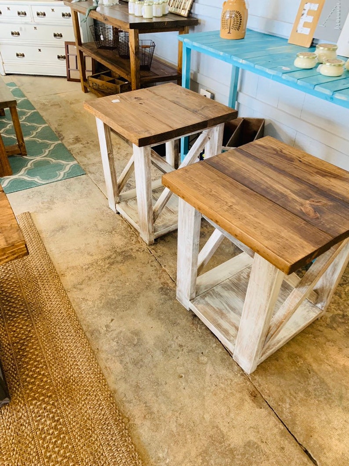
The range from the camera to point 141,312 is 206 centimeters.
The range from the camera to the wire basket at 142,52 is 322 centimeters.
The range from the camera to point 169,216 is 248 centimeters.
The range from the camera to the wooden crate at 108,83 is 352 centimeters.
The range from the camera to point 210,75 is 294 centimeters.
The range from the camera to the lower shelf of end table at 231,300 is 203 centimeters.
